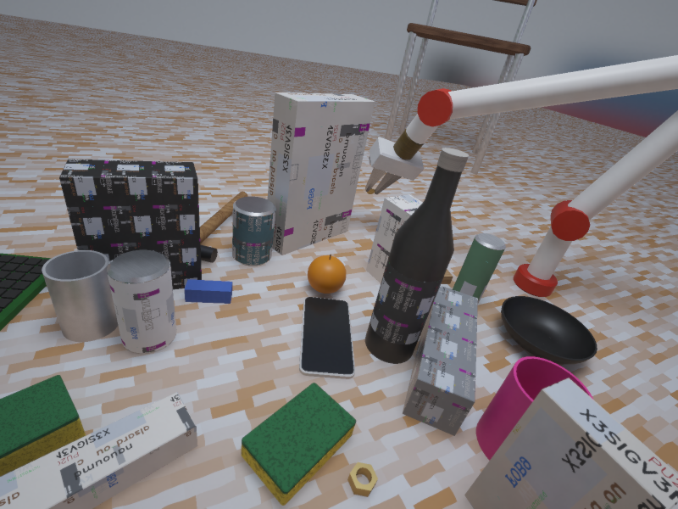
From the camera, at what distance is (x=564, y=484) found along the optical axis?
27.9 centimetres

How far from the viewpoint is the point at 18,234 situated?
0.621 metres

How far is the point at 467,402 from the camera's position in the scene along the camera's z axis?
0.406 meters

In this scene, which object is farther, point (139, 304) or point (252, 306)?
point (252, 306)

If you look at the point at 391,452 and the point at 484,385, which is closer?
the point at 391,452

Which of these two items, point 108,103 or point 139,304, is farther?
point 108,103

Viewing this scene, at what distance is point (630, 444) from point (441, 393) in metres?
0.182

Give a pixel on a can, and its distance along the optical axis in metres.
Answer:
[143, 300], 0.414 metres

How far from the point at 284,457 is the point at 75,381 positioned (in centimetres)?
26.5

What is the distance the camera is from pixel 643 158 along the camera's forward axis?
583mm

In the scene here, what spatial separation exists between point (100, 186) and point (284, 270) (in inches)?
12.47

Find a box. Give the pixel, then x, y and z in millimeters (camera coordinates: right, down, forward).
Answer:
(315,165), at (-43, -164, 652)

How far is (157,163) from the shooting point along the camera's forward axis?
0.509 metres

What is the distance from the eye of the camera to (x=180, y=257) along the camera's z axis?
1.786 feet

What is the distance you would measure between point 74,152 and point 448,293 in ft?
3.345

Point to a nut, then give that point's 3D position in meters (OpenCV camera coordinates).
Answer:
[358,486], at (0.020, 0.232, 0.357)

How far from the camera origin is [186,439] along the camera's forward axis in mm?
357

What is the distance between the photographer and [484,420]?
1.417ft

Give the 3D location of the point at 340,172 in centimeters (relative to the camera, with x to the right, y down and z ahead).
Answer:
(0.3, -16.4, 71.5)

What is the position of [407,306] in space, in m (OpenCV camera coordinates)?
(0.089, 0.068, 0.463)
